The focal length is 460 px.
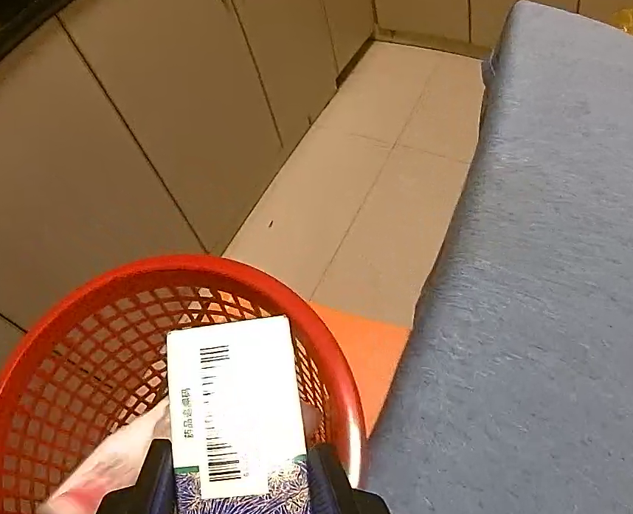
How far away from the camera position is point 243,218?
3.927 ft

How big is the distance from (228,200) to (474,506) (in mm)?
1027

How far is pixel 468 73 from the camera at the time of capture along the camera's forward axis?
1.46 metres

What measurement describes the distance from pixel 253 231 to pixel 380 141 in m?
0.48

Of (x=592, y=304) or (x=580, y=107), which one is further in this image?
(x=580, y=107)

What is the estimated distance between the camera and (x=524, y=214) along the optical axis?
0.716 feet

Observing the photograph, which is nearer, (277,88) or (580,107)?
(580,107)

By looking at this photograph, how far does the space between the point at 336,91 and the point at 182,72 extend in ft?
2.50

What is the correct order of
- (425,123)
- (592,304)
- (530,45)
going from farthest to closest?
(425,123) > (530,45) > (592,304)

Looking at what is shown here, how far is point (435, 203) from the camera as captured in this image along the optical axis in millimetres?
1163

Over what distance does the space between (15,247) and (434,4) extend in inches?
58.98

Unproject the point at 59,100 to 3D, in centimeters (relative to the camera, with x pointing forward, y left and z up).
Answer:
(58.9, 37.9, 26.0)

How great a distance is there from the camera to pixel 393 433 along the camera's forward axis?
0.547 feet

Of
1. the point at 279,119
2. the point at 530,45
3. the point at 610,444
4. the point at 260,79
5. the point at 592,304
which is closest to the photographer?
the point at 610,444

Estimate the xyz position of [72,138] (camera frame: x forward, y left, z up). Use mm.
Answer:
(635, 378, 206)

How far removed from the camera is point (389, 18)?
60.74 inches

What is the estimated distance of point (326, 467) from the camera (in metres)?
0.10

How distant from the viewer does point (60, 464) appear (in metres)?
0.23

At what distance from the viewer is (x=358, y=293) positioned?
3.444 ft

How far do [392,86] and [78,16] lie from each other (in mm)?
1109

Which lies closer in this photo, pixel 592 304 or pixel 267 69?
pixel 592 304

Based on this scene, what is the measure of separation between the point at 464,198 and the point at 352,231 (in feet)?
3.01

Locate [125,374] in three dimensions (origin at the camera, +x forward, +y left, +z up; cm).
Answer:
(27.2, 12.6, -7.6)
